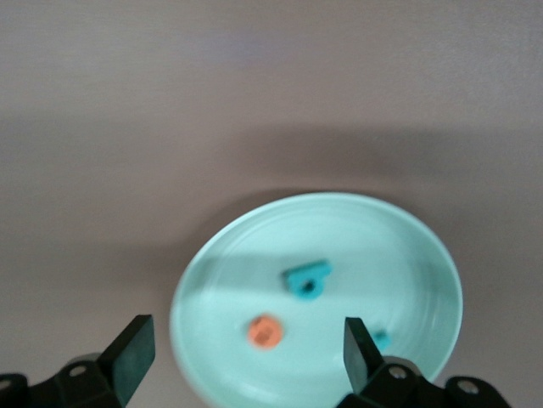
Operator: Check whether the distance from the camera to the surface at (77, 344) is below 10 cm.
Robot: no
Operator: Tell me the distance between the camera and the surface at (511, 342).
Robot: about 26.3 cm
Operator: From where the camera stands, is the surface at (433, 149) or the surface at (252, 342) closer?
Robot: the surface at (433, 149)
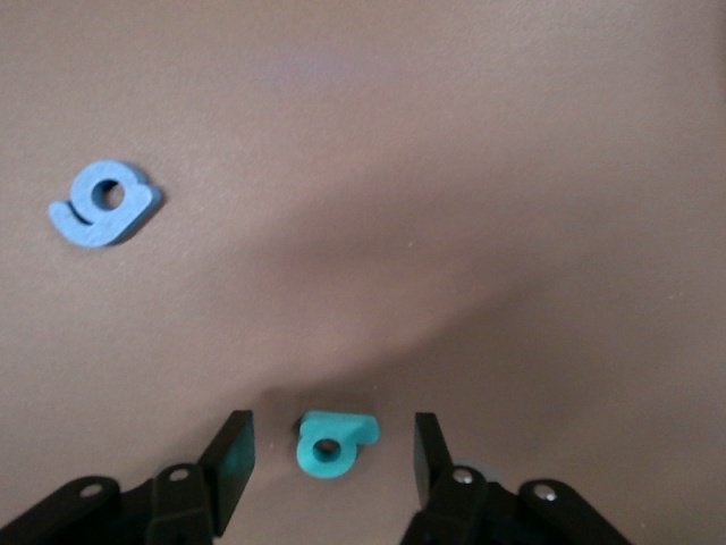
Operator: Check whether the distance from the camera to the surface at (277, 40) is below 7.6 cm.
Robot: no
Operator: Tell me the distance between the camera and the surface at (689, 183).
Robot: about 18.7 cm
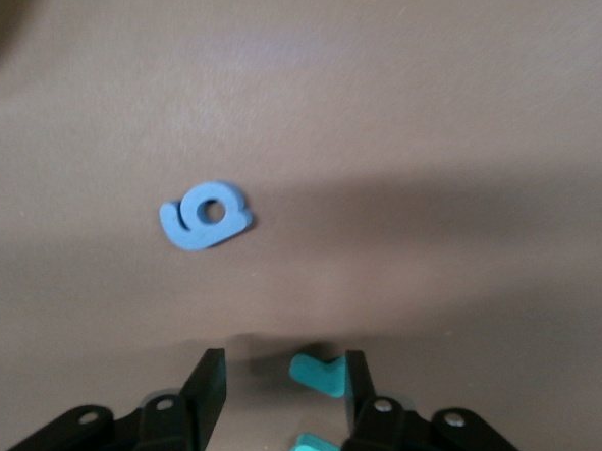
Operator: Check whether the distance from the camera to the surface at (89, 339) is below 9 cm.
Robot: no
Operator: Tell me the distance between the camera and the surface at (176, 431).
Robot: about 10.4 cm
